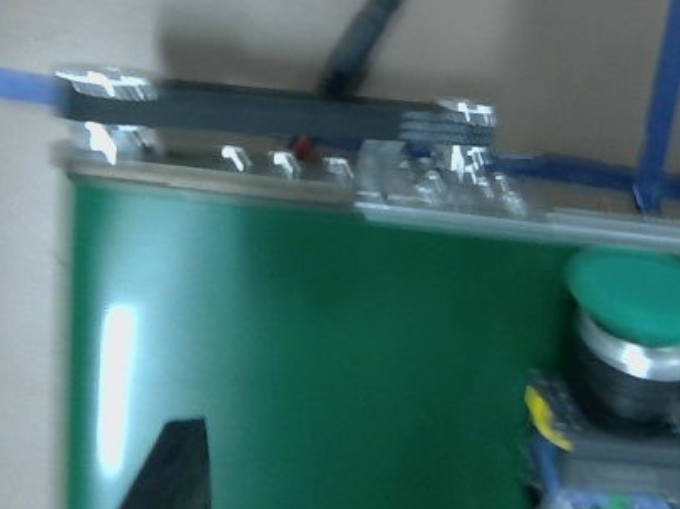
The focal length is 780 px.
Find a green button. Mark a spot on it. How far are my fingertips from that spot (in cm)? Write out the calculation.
Where the fingertips would meet: pixel (441, 433), depth: about 16.0 cm
Green button: pixel (655, 301), depth: about 21.5 cm
Ahead = object depth - fingertip depth = 21.5 - 16.0 = 5.5 cm
Right of the fingertips: about 6.3 cm
Down from the fingertips: about -1.6 cm
Total distance = sqrt(ahead^2 + right^2 + down^2) = sqrt(5.5^2 + 6.3^2 + (-1.6)^2) = 8.5 cm
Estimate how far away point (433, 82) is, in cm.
27.7
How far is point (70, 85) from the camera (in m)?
0.20
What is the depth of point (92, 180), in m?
0.21
